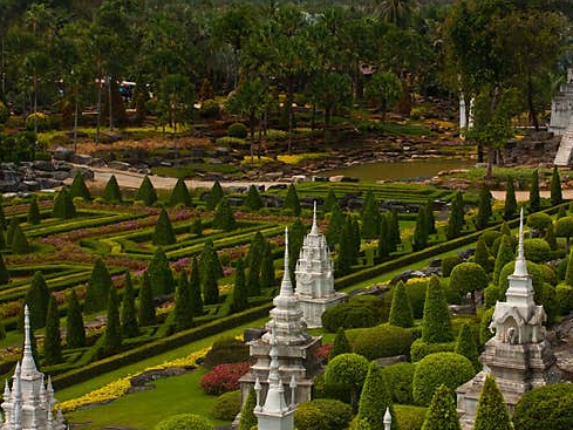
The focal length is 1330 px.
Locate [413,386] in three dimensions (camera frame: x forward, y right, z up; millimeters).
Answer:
(35499, 3392, -4585)

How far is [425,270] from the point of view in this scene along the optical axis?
57.3m

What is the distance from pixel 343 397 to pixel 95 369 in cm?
973

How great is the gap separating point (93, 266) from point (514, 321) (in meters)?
26.1

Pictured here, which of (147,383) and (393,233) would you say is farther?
(393,233)

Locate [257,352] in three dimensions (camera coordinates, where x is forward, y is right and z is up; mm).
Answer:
(36912, -815, -3803)

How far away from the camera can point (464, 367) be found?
114 feet

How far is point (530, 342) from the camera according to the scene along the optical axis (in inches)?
1348

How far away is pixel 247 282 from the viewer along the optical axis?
171 feet

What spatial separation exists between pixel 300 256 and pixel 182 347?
575cm

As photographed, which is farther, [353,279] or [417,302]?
[353,279]

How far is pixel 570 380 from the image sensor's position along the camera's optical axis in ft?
113

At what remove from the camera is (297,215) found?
73.4m

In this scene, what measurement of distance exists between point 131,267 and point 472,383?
1062 inches

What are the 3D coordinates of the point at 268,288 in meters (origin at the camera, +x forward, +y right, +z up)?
(53.36, -0.70, -2.96)

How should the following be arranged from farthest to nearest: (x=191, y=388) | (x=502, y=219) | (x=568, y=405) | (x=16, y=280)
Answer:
1. (x=502, y=219)
2. (x=16, y=280)
3. (x=191, y=388)
4. (x=568, y=405)

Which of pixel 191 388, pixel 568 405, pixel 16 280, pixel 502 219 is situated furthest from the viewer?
pixel 502 219

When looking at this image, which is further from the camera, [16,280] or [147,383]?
[16,280]

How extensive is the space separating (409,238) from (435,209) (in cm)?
1194

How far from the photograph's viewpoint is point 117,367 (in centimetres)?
4388

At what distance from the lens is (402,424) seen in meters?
32.5

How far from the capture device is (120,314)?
46.8 metres

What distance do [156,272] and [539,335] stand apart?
21.7m
